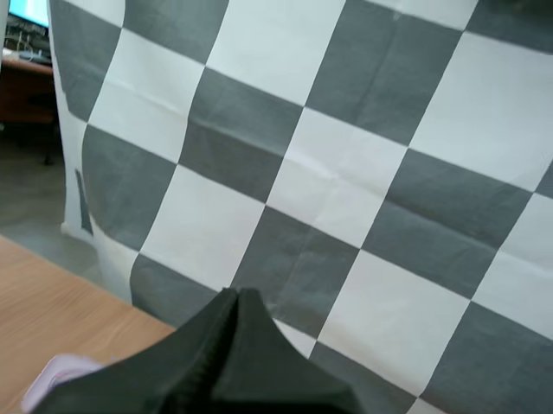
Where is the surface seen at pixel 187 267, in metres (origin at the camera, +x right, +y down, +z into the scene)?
(-0.141, 0.096, 0.532)

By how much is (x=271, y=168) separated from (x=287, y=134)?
55 millimetres

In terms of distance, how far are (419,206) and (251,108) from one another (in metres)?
0.273

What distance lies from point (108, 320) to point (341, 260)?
13.78 inches

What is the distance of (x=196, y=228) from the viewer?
53.0 cm

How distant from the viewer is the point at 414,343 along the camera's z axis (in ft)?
1.493

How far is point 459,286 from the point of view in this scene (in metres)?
0.437

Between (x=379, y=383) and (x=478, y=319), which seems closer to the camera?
(x=478, y=319)

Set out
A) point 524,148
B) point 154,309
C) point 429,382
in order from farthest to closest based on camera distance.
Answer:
point 154,309 > point 429,382 > point 524,148

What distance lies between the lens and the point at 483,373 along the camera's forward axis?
428 millimetres

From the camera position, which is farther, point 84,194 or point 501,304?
point 84,194

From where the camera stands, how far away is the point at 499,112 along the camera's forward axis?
412 mm

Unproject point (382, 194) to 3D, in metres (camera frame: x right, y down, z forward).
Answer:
(0.147, -0.017, 0.462)

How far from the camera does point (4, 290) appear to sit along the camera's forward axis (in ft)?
1.517

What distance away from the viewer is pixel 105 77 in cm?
52.5

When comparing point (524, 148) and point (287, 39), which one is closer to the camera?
point (524, 148)

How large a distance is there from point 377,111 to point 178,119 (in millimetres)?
292

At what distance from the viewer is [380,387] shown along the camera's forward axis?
473 millimetres

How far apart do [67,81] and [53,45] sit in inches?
2.47

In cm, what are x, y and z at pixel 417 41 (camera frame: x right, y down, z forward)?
(18.3, -21.5, 43.2)

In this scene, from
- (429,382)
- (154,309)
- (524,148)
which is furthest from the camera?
(154,309)

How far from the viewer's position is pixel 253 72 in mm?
483

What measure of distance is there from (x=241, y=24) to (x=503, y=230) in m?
0.448
